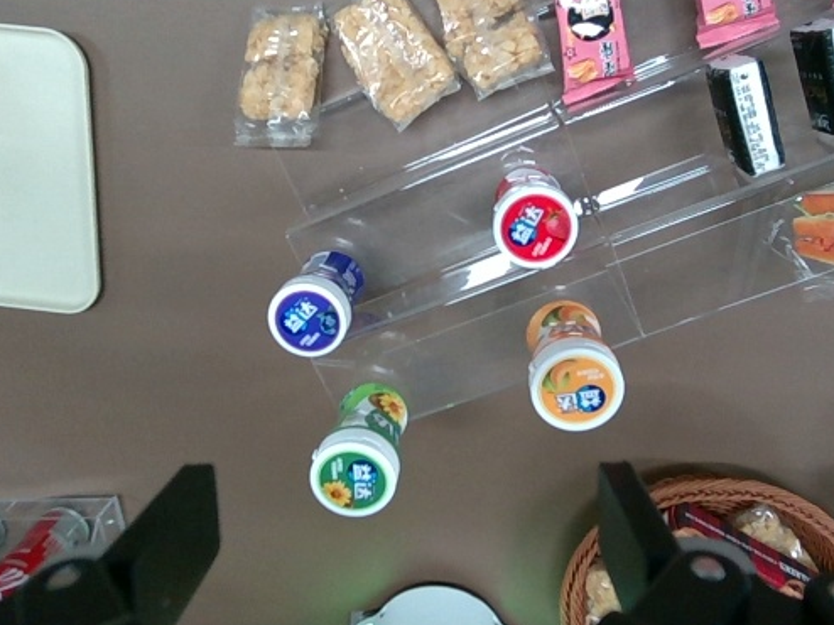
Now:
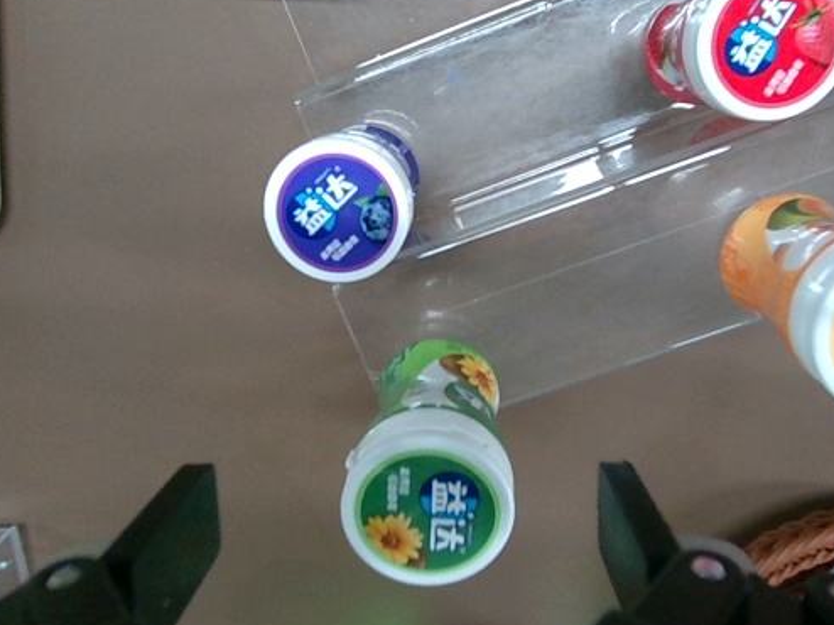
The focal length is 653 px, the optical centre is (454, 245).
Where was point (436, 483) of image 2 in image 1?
[355, 466]
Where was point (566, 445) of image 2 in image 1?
[486, 435]
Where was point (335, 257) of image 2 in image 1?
[307, 344]
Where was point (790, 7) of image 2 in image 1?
[541, 211]
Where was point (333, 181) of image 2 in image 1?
[304, 305]
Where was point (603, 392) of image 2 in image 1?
[509, 399]
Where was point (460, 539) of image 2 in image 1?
[369, 493]
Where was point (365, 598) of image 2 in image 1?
[355, 543]
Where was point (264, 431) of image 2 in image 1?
[280, 430]
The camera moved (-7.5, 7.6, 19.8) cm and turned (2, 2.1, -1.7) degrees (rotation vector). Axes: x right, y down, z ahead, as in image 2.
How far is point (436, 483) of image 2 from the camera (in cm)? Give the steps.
Same point in image 1: (355, 466)
Lens distortion: small
Without the rotation = (355, 466) rotated by (-2, -2.1, 1.7) degrees = (322, 490)
Disparity in x = 322 - 436 = -114 px
Pixels from centre = 322 - 454 = -132 px
Depth = (focal length * move right - pixels from centre * move ahead) / disparity = (653 * (-7.5) - (-132) * 19.8) / (-114) = (-4897.5 - (-2613.6)) / (-114) = -2283.9 / (-114) = 20.0 cm
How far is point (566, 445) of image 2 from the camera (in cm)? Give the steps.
Same point in image 1: (486, 435)
Lens distortion: small
Without the rotation = (486, 435) rotated by (-2, -2.1, 1.7) degrees = (456, 460)
Disparity in x = 456 - 566 = -110 px
Pixels from centre = 456 - 454 = 2 px
Depth = (focal length * move right - pixels from centre * move ahead) / disparity = (653 * (-7.5) - 2 * 19.8) / (-110) = (-4897.5 - 39.6) / (-110) = -4937.1 / (-110) = 44.9 cm
